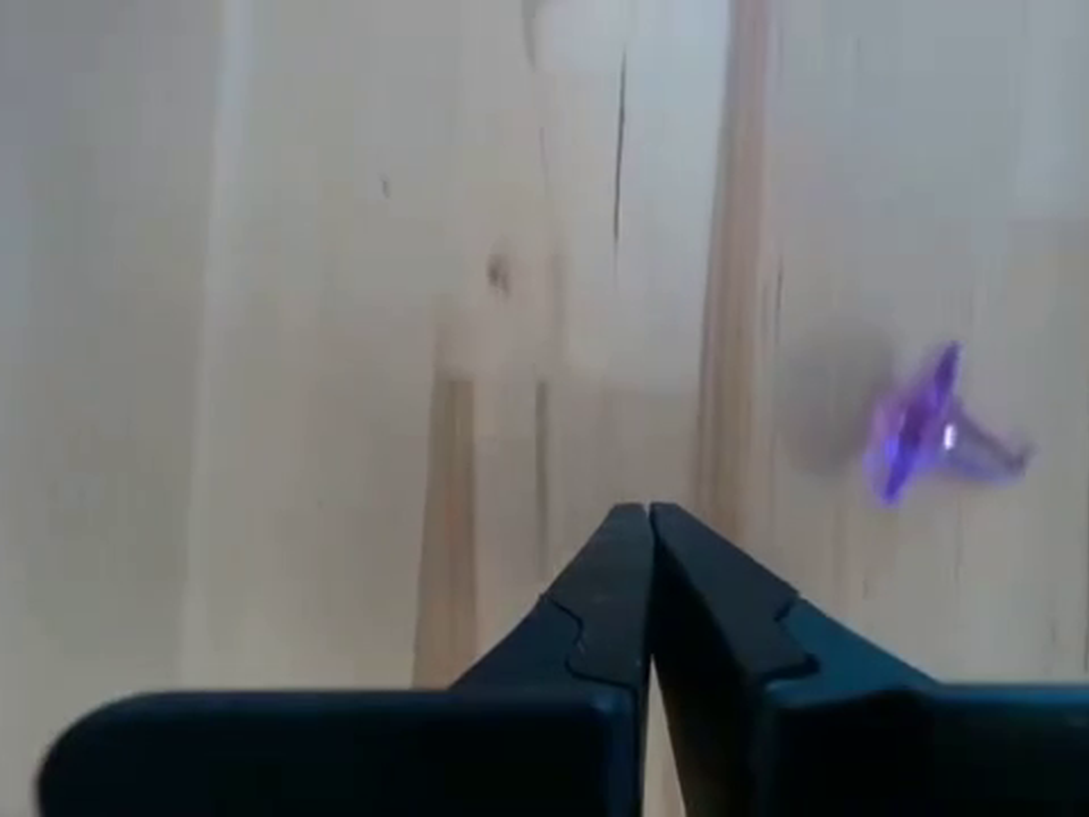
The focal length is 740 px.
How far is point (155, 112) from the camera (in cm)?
13.1
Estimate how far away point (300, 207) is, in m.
0.13
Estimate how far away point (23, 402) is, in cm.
13.5
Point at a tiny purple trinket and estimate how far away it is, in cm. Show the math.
Position in the image: (926, 439)
Edge pixels: (872, 484), (972, 417)
Apparent span = √((972 - 872)² + (484 - 417)²) = 120 px
Real span ≈ 1.8 cm
Distance from the camera = focal length × real span / apparent span = 740 × 1.8 / 120 = 11.1 cm
